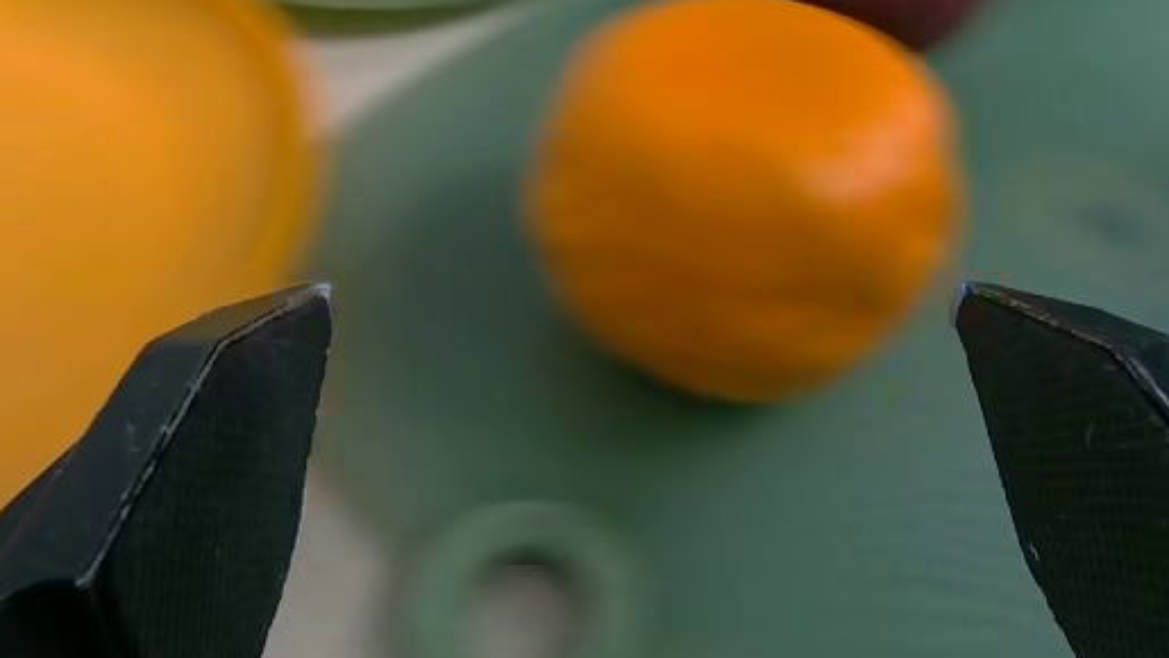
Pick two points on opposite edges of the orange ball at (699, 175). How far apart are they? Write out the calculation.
Real size ≈ 7.0 cm
Endpoints: (550, 112), (934, 276)
Size in the image = √((934 - 550)² + (276 - 112)²) = 418 px
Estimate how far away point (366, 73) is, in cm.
23.3
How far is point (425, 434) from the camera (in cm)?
16.0
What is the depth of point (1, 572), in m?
0.06
